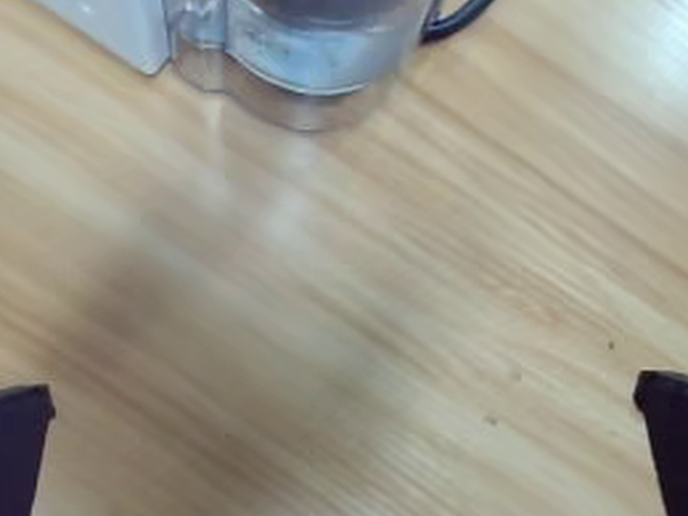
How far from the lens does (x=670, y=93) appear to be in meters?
0.313

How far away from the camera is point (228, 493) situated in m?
0.246

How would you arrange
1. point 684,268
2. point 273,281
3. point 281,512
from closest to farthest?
point 281,512, point 273,281, point 684,268

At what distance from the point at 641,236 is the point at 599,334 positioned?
0.133ft

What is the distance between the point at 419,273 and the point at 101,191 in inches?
4.33

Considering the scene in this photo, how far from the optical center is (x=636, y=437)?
272 mm

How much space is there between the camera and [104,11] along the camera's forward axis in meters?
0.261

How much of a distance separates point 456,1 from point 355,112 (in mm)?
62

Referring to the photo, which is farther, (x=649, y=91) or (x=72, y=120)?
(x=649, y=91)

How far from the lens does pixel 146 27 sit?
25.7 centimetres

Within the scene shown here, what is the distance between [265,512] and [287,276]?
0.080 meters

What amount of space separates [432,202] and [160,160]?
0.310 ft

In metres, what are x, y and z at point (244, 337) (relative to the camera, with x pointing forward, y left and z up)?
(0.262, 0.033, -0.026)

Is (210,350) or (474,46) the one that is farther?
(474,46)

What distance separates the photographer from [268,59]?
0.254m

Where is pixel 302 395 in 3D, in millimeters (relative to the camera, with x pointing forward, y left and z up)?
(259, 14, -45)

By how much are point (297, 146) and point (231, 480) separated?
11.7 centimetres

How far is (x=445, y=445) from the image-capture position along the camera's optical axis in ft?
0.858

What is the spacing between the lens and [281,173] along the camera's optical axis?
28.1cm

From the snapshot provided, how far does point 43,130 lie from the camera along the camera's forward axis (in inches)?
10.74

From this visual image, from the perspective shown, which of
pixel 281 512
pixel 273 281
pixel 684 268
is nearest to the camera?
pixel 281 512

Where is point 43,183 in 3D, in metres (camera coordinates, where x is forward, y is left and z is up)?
(0.268, 0.099, 0.024)

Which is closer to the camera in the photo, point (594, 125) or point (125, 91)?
point (125, 91)
